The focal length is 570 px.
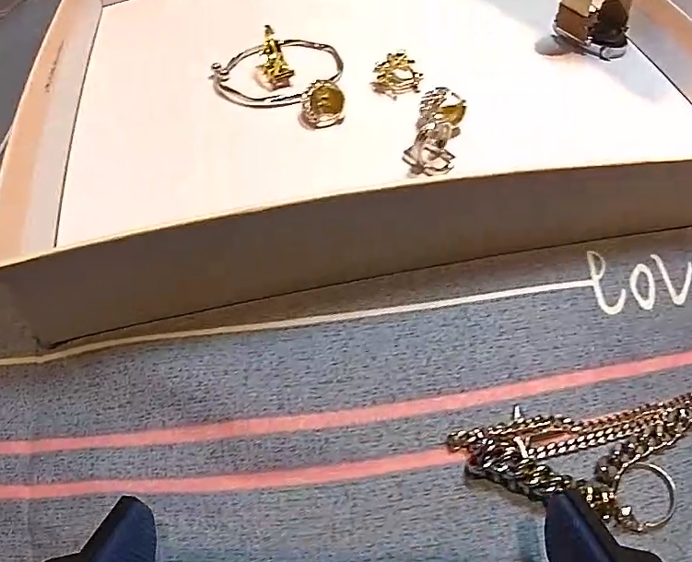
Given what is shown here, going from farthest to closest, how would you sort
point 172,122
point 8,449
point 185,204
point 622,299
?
point 172,122
point 185,204
point 622,299
point 8,449

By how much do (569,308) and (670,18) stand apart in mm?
193

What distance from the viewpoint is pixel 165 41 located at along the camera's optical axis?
260 millimetres

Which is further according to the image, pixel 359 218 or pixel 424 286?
pixel 424 286

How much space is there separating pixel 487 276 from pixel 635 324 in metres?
0.050

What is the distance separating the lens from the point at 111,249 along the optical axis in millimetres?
134

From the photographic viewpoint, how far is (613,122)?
8.71 inches

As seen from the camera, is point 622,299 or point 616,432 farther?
point 622,299

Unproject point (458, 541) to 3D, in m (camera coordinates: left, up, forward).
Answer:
(-0.027, -0.062, 0.123)

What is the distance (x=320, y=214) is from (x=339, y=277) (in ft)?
0.095

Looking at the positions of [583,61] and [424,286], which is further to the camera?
[583,61]

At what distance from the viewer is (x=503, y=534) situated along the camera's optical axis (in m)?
0.123

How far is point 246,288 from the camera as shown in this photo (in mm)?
161

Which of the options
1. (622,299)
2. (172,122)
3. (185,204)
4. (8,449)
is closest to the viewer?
(8,449)

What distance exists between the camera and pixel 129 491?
0.131 m

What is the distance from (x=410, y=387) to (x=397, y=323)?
2.0 centimetres

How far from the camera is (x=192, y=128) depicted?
0.215 meters

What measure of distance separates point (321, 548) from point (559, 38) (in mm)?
264

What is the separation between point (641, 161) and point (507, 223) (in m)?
0.047

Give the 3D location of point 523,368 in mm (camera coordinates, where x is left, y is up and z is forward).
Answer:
(-50, -24, 151)

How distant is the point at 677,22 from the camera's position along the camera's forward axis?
0.761 ft

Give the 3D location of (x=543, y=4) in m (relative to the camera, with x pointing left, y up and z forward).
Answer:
(-0.113, 0.164, 0.288)

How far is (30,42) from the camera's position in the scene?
282 mm
